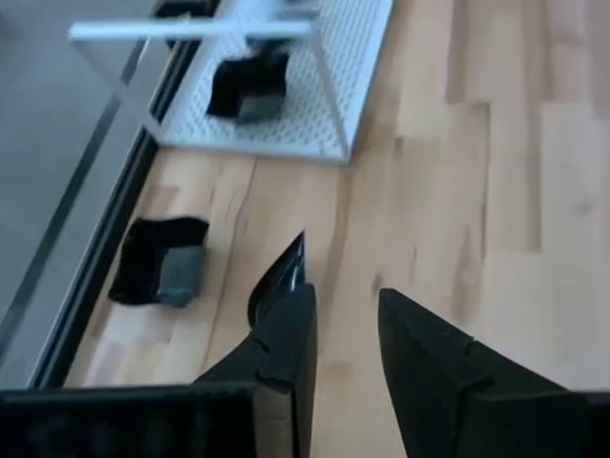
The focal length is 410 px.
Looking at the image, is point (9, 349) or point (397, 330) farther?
point (9, 349)

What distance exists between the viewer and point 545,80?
0.392m

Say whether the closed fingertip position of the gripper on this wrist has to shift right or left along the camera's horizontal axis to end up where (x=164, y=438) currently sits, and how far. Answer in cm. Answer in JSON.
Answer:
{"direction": "left", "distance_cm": 2.5}

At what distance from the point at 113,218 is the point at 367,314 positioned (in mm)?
286

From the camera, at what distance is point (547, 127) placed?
0.371 metres

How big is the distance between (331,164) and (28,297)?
5.268 feet

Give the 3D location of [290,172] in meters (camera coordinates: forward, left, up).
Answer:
(0.423, 0.015, 0.058)

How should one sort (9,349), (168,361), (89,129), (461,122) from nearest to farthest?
(168,361)
(461,122)
(9,349)
(89,129)

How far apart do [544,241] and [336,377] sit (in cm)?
20.2

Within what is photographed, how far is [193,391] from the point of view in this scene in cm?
3.7

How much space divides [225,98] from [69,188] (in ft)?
5.233

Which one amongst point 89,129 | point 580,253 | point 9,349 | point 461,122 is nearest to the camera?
point 580,253

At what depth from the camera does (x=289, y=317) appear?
0.085m

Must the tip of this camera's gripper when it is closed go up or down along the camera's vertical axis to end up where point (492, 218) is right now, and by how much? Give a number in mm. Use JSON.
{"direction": "up", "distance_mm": 29}

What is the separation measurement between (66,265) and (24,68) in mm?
1368

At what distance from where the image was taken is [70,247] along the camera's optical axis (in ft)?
5.301

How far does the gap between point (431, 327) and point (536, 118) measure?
14.72 inches

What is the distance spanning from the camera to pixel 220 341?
36.6 cm

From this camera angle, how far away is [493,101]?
39.8cm

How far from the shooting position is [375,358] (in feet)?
1.069

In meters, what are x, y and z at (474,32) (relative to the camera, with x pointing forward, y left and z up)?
(0.440, -0.184, 0.212)

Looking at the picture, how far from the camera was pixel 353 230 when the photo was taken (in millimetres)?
378

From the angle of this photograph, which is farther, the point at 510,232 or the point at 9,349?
the point at 9,349

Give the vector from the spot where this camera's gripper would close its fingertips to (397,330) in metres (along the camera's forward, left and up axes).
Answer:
(-0.023, -0.007, -0.001)

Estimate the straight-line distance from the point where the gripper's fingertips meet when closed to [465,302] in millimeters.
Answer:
249

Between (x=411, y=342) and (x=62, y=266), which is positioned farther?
(x=62, y=266)

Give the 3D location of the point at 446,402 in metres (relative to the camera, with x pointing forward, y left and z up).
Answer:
(0.064, -0.022, -0.028)
